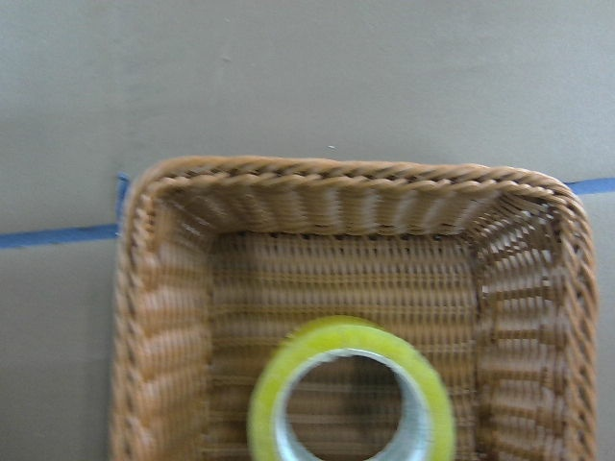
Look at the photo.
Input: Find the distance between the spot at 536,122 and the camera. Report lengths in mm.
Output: 312 mm
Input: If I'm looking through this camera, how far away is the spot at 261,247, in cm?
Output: 29.0 cm
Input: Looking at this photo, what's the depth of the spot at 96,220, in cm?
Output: 29.8 cm
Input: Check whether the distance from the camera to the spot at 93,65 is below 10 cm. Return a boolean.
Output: False
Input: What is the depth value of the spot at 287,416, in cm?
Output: 28.4 cm
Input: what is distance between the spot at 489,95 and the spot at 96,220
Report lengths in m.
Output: 0.282 m
